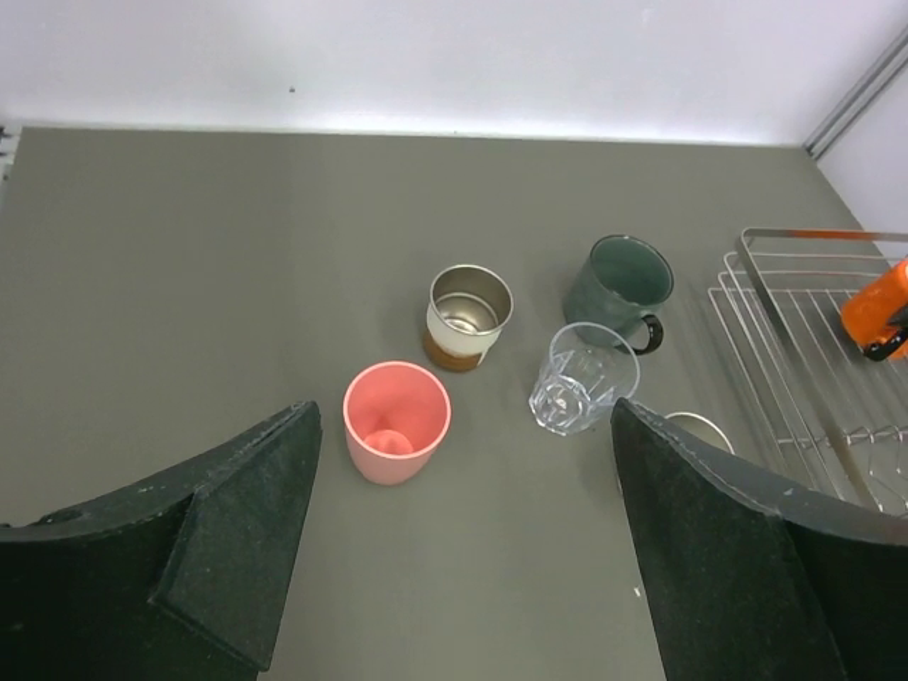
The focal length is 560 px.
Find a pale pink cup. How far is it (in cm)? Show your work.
Position in the image: (395, 403)
Edge pixels: (397, 362), (397, 483)
Apparent size = 483 - 362 = 121 px
Physical size: about 10.1 cm
Distance from the camera = focal length * physical size / apparent size = 560 * 10.1 / 121 = 46.7 cm
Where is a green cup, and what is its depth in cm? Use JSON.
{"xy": [626, 280], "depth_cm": 60.8}
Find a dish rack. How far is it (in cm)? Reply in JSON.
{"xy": [789, 268], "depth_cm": 73.8}
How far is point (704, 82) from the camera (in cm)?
79.9
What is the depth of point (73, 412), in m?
0.465
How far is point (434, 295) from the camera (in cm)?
51.7
